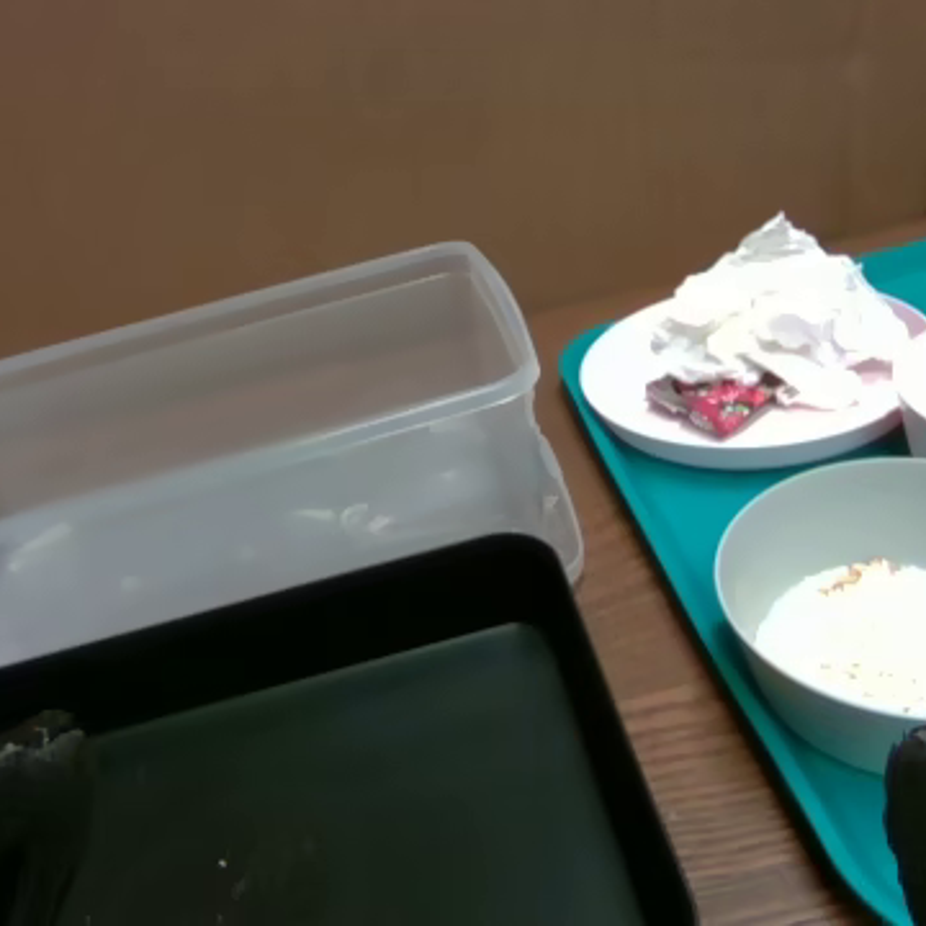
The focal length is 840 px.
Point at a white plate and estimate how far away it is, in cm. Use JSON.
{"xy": [796, 435], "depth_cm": 41.1}
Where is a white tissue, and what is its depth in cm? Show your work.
Position in the image: (780, 312)
Edges: (694, 276), (861, 383)
Span in pixels = sqrt((861 - 694)**2 + (383 - 276)**2) = 198 px
Physical span ~ 10.2 cm
Depth = focal length * physical span / span in pixels = 840 * 10.2 / 198 = 43.3 cm
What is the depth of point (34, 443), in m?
0.458
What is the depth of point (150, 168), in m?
0.539
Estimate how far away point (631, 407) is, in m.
0.454
